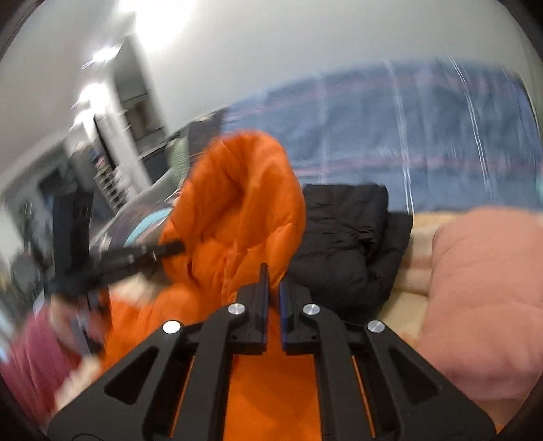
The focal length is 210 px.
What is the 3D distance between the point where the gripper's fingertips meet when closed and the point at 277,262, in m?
0.010

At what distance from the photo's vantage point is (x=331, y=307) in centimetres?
25.4

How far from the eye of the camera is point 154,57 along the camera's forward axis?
1.263 meters

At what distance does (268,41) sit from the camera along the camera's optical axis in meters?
0.821

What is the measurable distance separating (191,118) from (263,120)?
0.807 metres

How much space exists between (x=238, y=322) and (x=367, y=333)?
0.167ft

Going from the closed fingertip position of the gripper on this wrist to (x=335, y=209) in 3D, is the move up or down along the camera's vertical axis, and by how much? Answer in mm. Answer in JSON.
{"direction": "up", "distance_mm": 49}

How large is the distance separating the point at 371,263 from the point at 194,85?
5.159 ft

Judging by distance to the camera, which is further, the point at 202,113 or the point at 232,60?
the point at 202,113

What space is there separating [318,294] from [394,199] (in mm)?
444

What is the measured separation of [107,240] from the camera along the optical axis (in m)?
0.773

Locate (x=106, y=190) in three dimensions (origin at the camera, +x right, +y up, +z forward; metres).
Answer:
(-3.036, 0.486, 2.943)

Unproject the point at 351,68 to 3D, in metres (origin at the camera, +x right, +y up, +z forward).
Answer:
(0.333, 0.623, 0.670)

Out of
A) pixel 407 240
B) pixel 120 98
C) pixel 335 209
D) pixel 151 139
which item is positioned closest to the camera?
pixel 407 240

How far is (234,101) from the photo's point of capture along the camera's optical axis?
3.620 feet

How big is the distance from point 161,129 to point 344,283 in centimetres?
416.4

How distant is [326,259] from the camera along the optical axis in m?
0.267

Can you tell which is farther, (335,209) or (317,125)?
(317,125)

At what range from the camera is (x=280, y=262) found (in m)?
0.125

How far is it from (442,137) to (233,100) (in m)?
1.119

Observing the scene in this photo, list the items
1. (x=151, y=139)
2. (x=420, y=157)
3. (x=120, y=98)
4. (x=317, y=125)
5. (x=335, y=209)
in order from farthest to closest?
(x=151, y=139) > (x=120, y=98) > (x=317, y=125) > (x=420, y=157) > (x=335, y=209)

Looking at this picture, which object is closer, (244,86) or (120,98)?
(244,86)

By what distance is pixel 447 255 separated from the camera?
7.89 inches

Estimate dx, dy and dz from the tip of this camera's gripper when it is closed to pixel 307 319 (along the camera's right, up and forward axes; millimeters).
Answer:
(14, -6, -52)

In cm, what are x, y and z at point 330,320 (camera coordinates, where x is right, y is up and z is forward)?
(2.3, -4.1, 7.3)

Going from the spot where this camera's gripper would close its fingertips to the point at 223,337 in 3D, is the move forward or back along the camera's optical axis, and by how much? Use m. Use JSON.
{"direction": "back", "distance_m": 0.065}

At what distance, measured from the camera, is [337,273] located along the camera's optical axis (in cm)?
24.4
